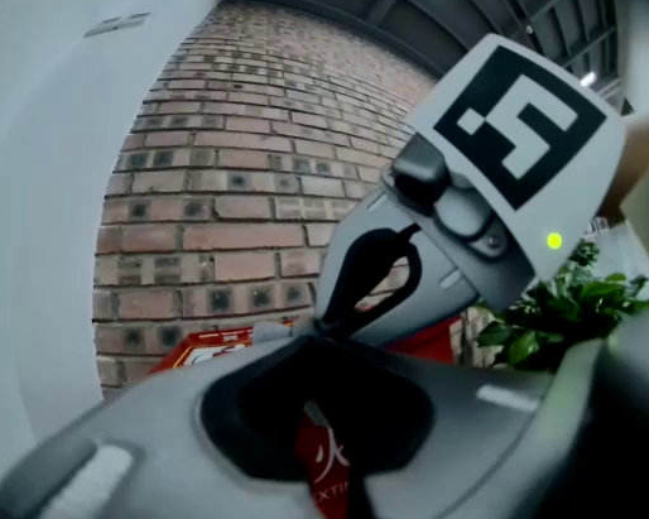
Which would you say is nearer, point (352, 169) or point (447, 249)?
point (447, 249)

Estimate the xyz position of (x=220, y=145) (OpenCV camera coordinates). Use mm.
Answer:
(-232, -258, 349)

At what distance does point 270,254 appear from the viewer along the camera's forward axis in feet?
1.174

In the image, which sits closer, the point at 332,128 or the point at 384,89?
the point at 332,128

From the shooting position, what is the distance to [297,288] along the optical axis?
0.368m

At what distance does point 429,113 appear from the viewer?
69 mm

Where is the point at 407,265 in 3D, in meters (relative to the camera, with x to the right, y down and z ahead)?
(0.225, 0.019, 0.507)

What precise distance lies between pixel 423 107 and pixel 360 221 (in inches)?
2.99

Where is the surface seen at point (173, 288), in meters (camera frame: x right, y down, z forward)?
(-0.259, 0.056, 0.271)

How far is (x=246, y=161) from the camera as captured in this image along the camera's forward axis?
370 mm

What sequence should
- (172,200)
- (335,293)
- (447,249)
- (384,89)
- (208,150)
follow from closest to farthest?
(447,249)
(335,293)
(172,200)
(208,150)
(384,89)

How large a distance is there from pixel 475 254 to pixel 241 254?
34.0 cm

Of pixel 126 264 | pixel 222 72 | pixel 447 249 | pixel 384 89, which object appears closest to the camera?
pixel 447 249

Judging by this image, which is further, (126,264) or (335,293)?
(126,264)

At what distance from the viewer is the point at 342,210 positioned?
452 mm

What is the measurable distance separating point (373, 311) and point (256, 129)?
49.3 cm

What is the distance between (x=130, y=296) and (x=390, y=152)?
31.77 inches

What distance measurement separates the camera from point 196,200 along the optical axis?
0.311 metres

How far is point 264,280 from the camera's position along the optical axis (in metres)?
0.346

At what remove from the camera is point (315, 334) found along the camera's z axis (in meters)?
0.119

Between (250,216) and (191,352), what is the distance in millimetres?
263

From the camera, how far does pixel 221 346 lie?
8.25 inches

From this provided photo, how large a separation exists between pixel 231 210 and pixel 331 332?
31.8 cm
